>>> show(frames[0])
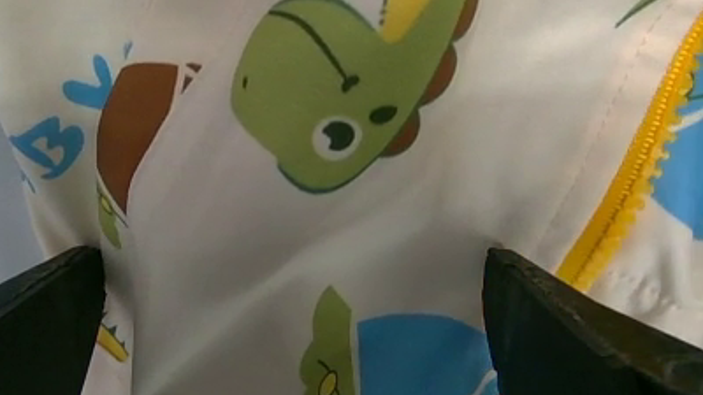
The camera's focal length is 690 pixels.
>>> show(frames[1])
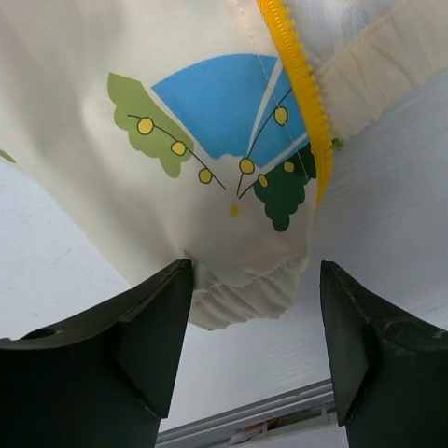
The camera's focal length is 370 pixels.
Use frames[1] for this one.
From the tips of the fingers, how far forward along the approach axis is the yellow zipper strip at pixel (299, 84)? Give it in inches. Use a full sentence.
Moving straight along its axis, the tool tip reaches the level of the yellow zipper strip at pixel (299, 84) after 1.1 inches.
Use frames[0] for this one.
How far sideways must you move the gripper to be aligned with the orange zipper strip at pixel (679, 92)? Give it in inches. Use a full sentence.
The left-right offset of the orange zipper strip at pixel (679, 92) with respect to the end effector is 3.2 inches right.
